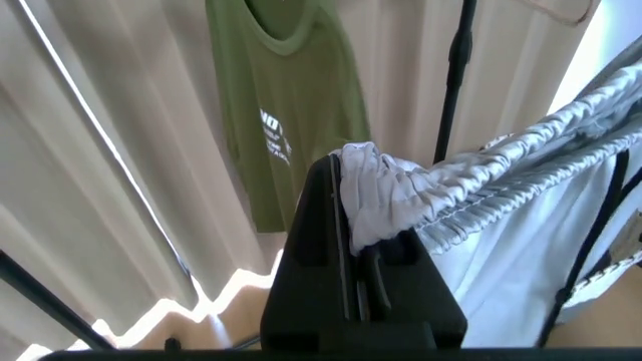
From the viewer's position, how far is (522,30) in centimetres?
79.8

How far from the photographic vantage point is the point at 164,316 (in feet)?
3.05

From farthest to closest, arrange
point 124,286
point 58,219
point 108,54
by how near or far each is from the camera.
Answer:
point 124,286, point 58,219, point 108,54

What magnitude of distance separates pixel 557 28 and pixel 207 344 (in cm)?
127.2

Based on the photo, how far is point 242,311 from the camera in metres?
0.95

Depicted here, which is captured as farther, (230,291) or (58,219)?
(230,291)

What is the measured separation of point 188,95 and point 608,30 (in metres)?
1.11

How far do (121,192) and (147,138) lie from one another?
13.1cm

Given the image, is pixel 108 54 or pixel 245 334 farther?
pixel 245 334

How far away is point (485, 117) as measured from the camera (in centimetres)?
95.3

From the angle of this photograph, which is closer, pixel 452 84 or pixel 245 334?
pixel 452 84

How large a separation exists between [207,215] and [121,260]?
9.35 inches

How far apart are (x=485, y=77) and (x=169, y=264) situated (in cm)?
96.3

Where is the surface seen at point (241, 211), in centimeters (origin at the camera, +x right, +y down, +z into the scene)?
(-20.4, 7.2, 83.5)

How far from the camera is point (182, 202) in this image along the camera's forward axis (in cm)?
74.8

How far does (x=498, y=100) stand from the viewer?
928mm

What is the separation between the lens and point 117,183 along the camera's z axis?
2.093ft

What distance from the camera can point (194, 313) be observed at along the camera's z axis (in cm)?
93.7

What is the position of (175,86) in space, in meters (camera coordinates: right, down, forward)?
(-0.264, -0.176, 0.581)

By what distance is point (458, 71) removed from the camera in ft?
1.74

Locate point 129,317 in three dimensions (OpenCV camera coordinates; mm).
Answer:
(-529, 373, 883)

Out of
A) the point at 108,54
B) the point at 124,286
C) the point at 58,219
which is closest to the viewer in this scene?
the point at 108,54

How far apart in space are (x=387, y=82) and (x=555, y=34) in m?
0.51
